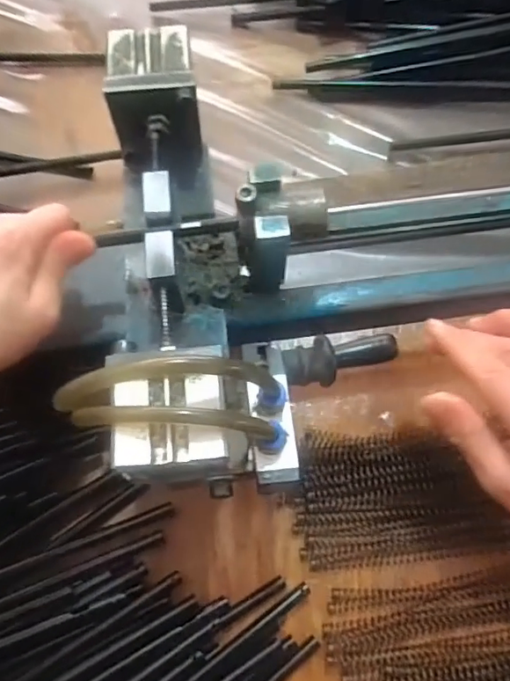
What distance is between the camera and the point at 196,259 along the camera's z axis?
0.351 meters

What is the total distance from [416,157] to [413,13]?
14.3 cm

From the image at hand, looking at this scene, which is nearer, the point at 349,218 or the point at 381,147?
the point at 349,218

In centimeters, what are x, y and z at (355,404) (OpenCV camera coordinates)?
(7.5, 4.8, 39.7)

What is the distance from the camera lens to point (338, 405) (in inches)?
15.62

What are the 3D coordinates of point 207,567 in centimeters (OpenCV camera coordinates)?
(-3.2, 15.5, 36.2)

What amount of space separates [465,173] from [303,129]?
0.494 feet

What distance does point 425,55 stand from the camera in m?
0.499

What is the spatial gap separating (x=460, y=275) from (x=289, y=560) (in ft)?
0.735

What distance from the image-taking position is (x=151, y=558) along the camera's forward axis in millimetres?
366

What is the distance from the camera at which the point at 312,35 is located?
0.533m

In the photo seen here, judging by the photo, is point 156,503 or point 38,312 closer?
point 38,312

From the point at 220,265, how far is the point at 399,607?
25.6 cm

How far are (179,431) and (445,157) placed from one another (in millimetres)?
366

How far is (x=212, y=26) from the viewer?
53.5 cm

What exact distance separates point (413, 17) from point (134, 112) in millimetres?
323

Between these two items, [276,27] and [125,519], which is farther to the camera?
[276,27]

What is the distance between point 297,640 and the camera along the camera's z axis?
34.4 cm

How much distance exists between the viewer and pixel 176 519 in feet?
1.212

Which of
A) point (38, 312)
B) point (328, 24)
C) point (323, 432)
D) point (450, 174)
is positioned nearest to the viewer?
point (38, 312)

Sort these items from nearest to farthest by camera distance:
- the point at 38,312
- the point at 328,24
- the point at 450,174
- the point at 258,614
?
1. the point at 38,312
2. the point at 258,614
3. the point at 450,174
4. the point at 328,24

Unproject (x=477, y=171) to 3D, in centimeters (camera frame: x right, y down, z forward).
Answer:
(19.1, -14.5, 45.5)

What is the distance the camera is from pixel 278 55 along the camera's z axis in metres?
0.527
